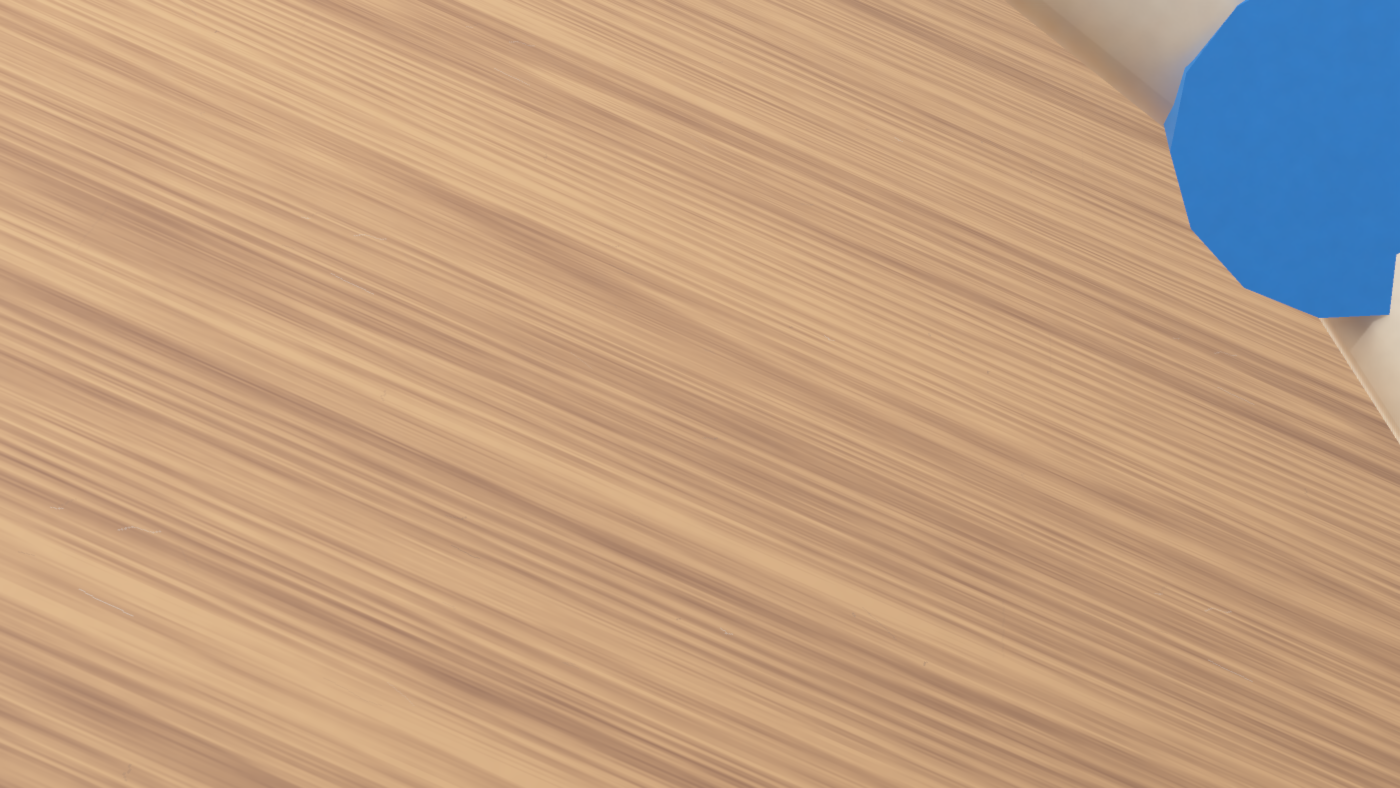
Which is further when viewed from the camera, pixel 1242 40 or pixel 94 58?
pixel 94 58

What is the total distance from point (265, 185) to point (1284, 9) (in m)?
0.832

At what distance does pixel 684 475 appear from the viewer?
1.427 m

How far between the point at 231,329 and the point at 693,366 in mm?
213

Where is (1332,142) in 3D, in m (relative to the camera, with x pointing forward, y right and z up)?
(0.740, 0.109, 0.043)

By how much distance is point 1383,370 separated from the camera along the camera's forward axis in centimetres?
75.6

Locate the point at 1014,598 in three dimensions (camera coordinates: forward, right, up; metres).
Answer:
(1.447, 0.106, -0.069)

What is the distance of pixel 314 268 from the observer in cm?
146.6

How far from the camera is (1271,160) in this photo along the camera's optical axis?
0.742 metres

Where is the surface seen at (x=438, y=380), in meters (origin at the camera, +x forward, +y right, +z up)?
(1.415, -0.086, 0.004)

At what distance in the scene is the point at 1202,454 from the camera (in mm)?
1685

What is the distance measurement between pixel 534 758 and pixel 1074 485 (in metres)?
0.454

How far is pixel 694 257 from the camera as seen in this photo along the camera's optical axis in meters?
1.653

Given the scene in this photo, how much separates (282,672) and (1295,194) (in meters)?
0.482

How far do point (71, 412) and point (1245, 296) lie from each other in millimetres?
797

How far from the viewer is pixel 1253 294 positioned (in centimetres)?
194.2

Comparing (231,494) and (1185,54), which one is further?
(231,494)

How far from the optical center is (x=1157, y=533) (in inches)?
61.91

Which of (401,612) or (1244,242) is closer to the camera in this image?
(1244,242)

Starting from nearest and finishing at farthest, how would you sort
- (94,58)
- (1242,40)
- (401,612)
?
(1242,40) → (401,612) → (94,58)

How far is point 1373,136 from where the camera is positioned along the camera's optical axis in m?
0.740

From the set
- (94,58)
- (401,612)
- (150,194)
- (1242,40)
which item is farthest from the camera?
(94,58)

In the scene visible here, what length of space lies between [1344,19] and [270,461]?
2.016 ft
